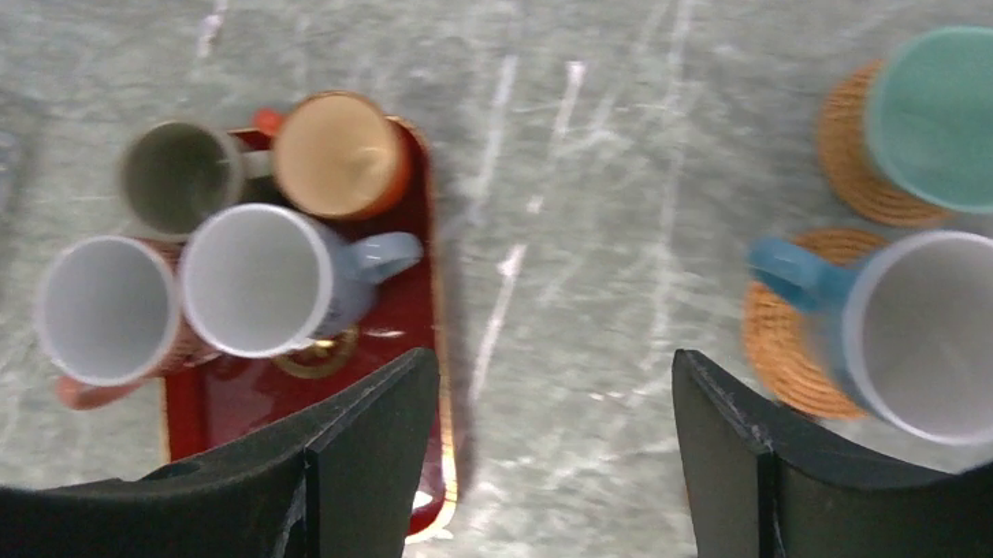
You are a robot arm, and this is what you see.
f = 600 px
Question: Along the direction of approach, how far does the teal cup located at 974,125 lie ahead of the tips? (in centimetres)
Answer: About 18.5cm along the axis.

Question: I need the distance between the fingertips and the blue cup located at 934,319. (in centimetres)
Answer: 19.4cm in a straight line.

Question: What's the horizontal offset of the teal cup located at 974,125 from the tool tip in this view? (in centimetres)
Answer: Roughly 21.6cm right.

Question: Project the fingertip-to-tray located at 234,394 vector onto the approach axis: how long is it? (in centimetres)
Answer: About 9.6cm along the axis.

Question: left or right of the gripper, the tray located at 234,394?
Answer: Confirmed: left.

Question: how far left-right is the woven coaster located at 878,200 relative to the hand
(in centimetres)
Answer: Approximately 17.6cm right.

Question: What's the along-axis gap between the gripper tips and the woven coaster located at 878,200? (in centimetres)
Answer: Still 17.1cm.

